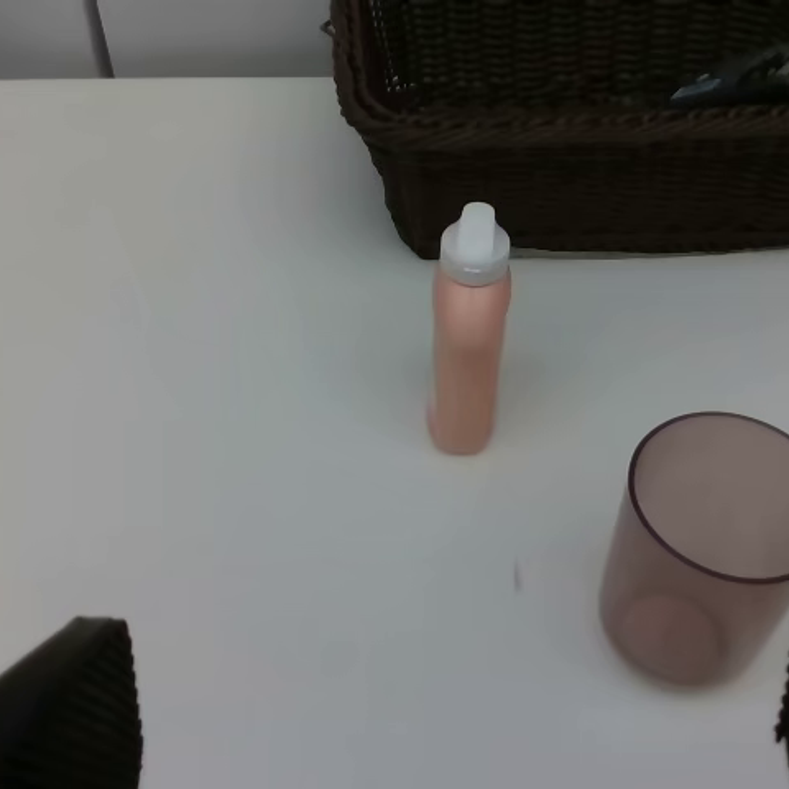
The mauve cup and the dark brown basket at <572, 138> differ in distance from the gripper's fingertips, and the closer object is the mauve cup.
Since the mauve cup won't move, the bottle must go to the right in the image to meet it.
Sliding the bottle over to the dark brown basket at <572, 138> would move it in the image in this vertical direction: up.
